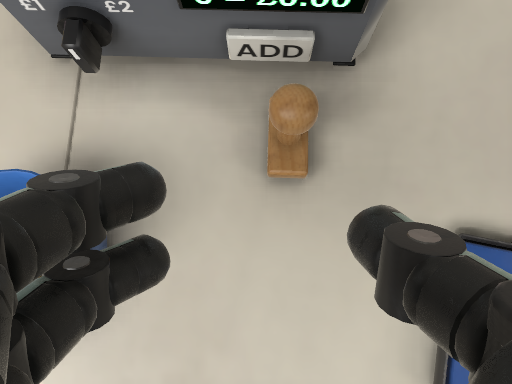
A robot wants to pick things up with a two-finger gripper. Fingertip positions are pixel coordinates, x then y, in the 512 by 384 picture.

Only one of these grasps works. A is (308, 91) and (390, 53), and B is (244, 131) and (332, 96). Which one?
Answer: B

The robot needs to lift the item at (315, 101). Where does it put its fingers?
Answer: [[253, 112], [329, 127]]

